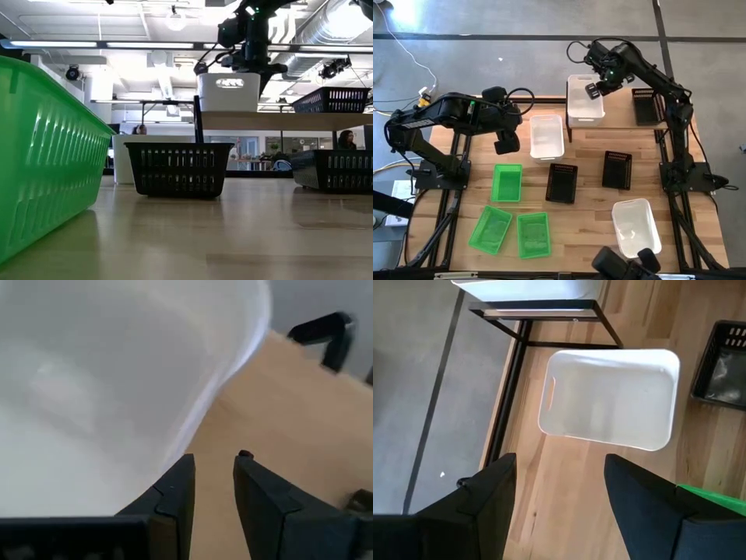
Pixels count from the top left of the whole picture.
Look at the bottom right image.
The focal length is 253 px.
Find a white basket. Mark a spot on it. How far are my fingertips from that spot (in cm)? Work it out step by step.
Where the fingertips would meet: at (566, 465), depth: about 11.0 cm
White basket: at (611, 396), depth: about 44.3 cm
Forward = object depth - fingertip depth = 44.3 - 11.0 = 33.3 cm
Right of the fingertips: about 11.0 cm
Down from the fingertips: about -6.3 cm
Distance = sqrt(forward^2 + right^2 + down^2) = sqrt(33.3^2 + 11.0^2 + (-6.3)^2) = 35.6 cm
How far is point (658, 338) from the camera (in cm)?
42.2
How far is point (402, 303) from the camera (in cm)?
240.6
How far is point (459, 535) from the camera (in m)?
0.05
